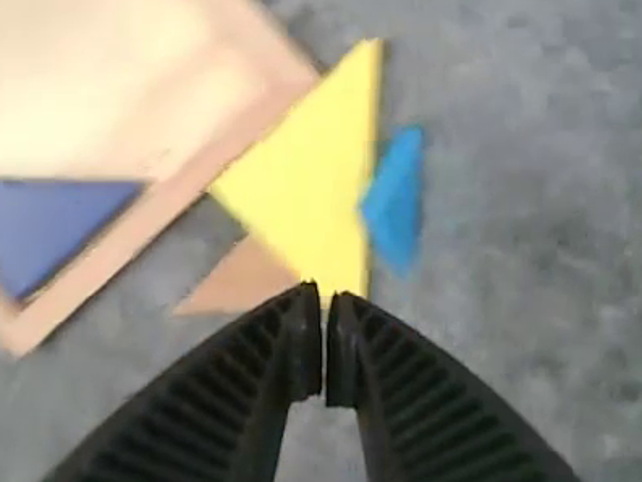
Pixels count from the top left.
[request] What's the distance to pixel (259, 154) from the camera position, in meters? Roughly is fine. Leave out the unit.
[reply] 0.23
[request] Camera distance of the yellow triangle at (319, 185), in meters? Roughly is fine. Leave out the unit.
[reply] 0.23
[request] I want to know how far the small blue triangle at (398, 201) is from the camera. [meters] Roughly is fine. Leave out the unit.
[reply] 0.23
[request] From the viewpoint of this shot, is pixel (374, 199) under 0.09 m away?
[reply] No.
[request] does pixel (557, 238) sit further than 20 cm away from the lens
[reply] Yes.
